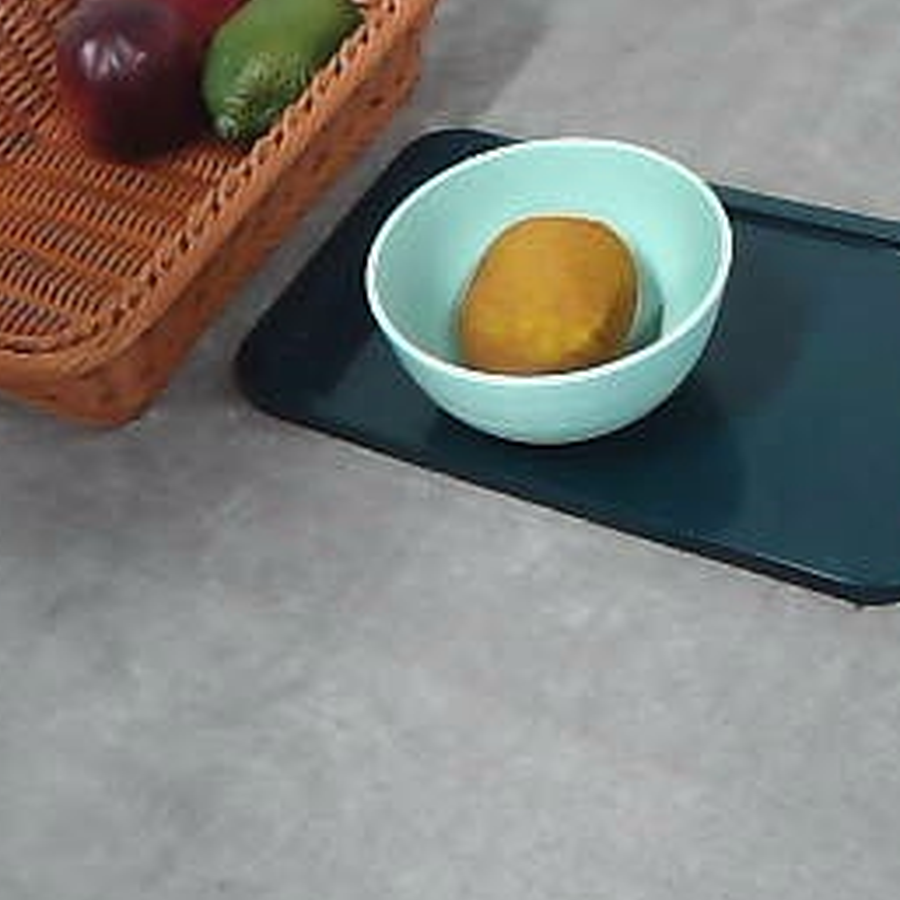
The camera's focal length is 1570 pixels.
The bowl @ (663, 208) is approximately 12 cm in width.
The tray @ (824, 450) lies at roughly 52 cm from the camera.
